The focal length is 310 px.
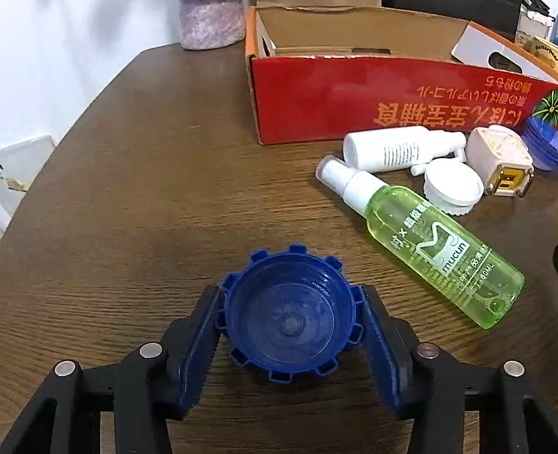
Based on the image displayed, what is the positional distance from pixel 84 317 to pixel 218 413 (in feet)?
0.294

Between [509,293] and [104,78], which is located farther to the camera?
[104,78]

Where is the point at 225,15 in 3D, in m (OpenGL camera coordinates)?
(-0.082, 0.310, -0.370)

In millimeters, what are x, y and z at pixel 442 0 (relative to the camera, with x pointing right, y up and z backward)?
(253, 348, -328)

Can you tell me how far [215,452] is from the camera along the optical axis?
0.099m

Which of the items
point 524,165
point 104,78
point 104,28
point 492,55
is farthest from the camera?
point 104,78

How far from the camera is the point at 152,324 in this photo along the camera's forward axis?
0.138m

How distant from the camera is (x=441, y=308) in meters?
0.133

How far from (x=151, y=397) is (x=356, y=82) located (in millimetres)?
200

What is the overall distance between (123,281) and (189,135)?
0.139 m

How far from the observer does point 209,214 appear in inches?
7.18

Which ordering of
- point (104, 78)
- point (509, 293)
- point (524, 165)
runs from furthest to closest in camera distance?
point (104, 78)
point (524, 165)
point (509, 293)

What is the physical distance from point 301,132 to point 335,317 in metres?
0.147

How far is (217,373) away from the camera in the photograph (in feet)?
0.400

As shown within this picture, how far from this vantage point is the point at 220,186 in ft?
0.650

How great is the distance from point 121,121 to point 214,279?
0.721 ft

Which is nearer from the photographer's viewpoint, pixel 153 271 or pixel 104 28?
pixel 153 271

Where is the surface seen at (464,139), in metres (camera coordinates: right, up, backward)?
(0.138, 0.064, -0.193)

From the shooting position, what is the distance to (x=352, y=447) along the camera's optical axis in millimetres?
97

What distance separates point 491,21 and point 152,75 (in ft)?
1.806

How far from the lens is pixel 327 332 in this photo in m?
0.106

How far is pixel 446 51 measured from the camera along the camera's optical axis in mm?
359

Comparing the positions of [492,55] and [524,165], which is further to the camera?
[492,55]
